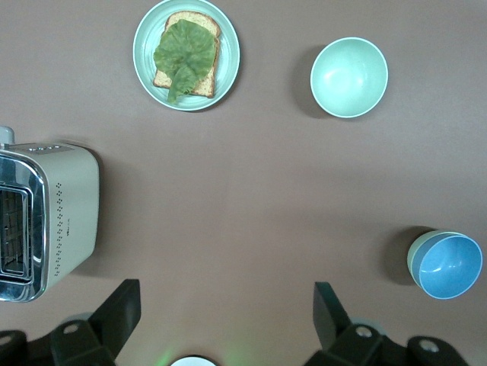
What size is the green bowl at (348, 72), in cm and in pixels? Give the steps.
True size ≈ 13.6 cm
Edges: (349, 37), (349, 117)
Apparent size = 117 − 37 = 80 px
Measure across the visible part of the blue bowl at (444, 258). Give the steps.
True size ≈ 13.7 cm
Edges: (420, 237), (470, 287)
Apparent size = √((470 − 420)² + (287 − 237)²) = 71 px
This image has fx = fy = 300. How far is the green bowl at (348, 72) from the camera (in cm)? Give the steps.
Distance = focal length × true size / apparent size = 300 × 13.6 / 80 = 51.0 cm
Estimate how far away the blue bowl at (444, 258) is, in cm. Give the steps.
Distance = focal length × true size / apparent size = 300 × 13.7 / 71 = 57.9 cm
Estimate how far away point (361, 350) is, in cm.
9.6
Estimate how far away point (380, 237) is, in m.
0.629
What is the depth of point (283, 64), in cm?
56.4
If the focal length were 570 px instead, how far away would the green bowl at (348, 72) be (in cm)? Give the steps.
Distance = focal length × true size / apparent size = 570 × 13.6 / 80 = 96.9 cm
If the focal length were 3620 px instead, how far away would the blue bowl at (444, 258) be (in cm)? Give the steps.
Distance = focal length × true size / apparent size = 3620 × 13.7 / 71 = 698.5 cm
